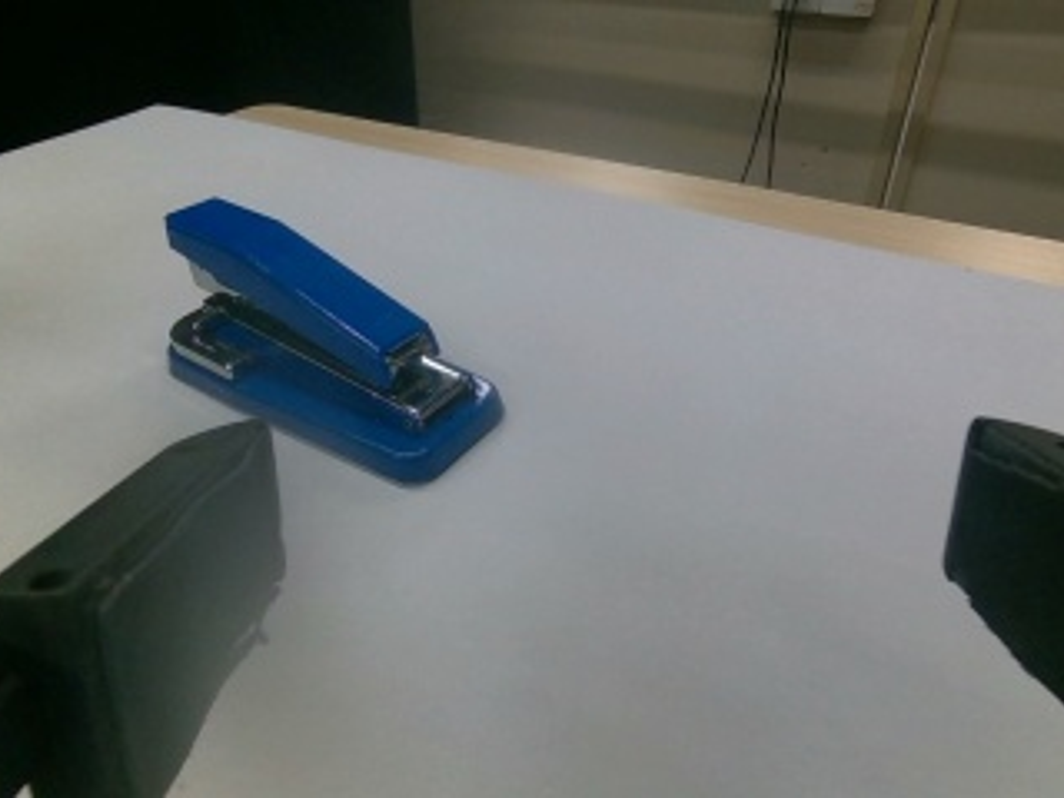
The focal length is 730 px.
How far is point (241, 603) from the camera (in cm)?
7.9
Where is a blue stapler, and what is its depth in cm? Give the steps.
Pixel: (300, 344)
Endpoints: (280, 424), (354, 276)
Apparent size = sqrt((354 - 280)^2 + (424 - 276)^2) = 165 px
Real size ≈ 5.6 cm
Depth = focal length * real size / apparent size = 730 * 5.6 / 165 = 24.8 cm
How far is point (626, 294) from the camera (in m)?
0.32
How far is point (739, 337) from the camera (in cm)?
28.5
